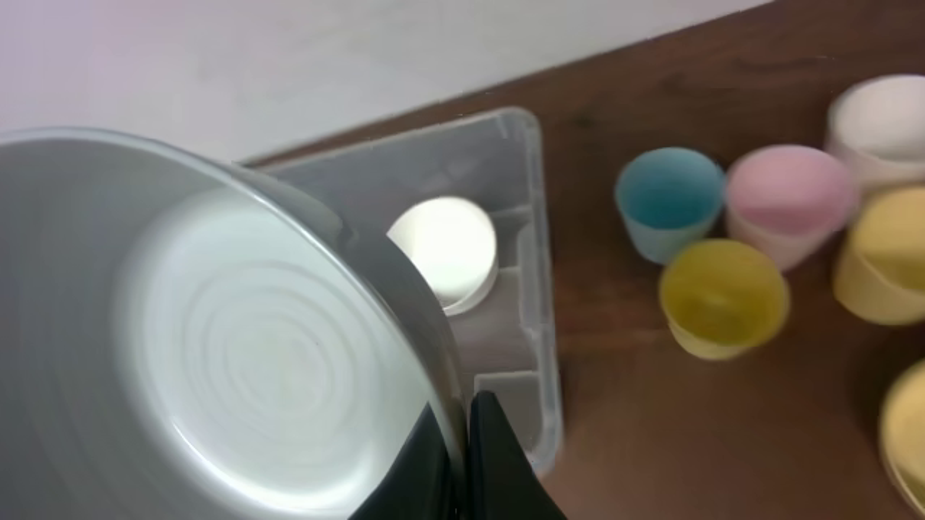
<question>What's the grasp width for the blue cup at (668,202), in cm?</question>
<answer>Somewhere near 7.9 centimetres.</answer>
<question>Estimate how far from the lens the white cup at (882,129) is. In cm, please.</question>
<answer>The camera is 33.8 centimetres from the white cup at (882,129).</answer>
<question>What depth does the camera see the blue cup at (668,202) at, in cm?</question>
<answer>Around 38.4 centimetres.</answer>
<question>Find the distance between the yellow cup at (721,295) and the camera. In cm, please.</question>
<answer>Roughly 35.7 centimetres.</answer>
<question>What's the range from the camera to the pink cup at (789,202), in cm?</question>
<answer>Approximately 34.7 centimetres.</answer>
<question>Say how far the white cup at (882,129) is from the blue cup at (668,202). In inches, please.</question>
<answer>Estimated: 6.0 inches.</answer>
